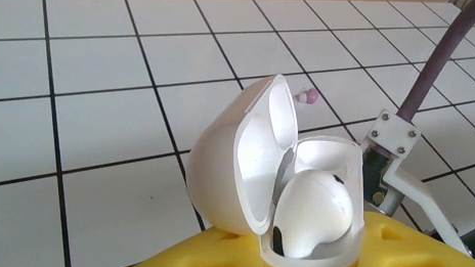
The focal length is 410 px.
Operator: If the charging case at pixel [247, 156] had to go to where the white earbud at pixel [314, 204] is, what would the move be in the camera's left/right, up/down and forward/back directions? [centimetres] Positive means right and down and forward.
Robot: [+1.3, +0.8, -0.5]
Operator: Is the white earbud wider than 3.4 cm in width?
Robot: No.
